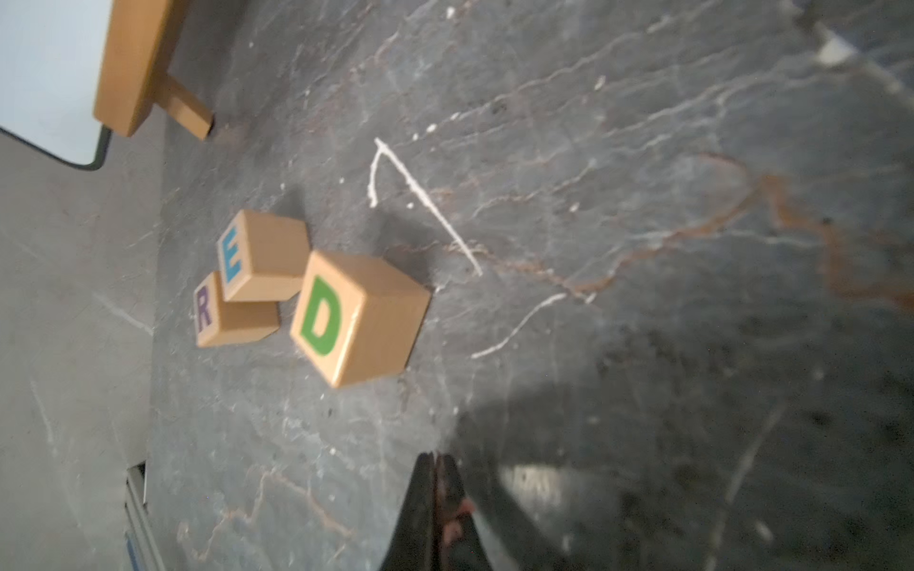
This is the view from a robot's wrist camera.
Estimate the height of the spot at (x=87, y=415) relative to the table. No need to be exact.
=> 38 mm.
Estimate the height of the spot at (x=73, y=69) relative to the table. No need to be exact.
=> 69 mm.
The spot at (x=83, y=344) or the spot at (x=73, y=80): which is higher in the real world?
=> The spot at (x=73, y=80).
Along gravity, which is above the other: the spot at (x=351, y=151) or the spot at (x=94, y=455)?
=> The spot at (x=94, y=455).
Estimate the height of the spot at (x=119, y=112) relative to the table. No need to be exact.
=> 50 mm.
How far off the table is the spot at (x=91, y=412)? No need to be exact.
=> 35 mm.
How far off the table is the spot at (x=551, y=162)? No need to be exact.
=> 0 mm.
